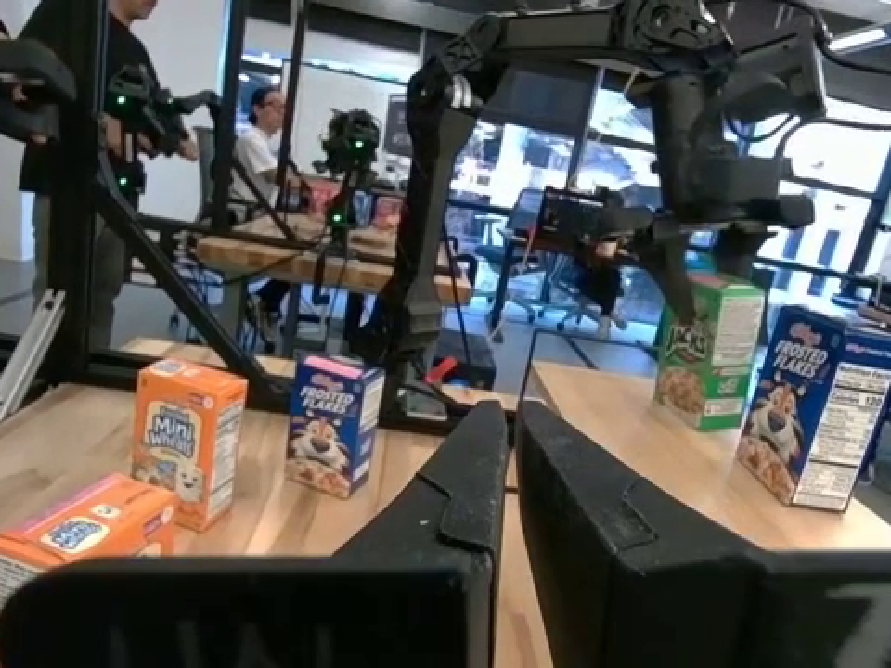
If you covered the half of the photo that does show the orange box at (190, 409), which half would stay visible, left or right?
right
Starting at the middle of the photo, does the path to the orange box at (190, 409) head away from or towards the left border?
towards
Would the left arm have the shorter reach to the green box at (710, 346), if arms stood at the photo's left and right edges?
no
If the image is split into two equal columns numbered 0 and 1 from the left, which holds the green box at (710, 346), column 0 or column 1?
column 1
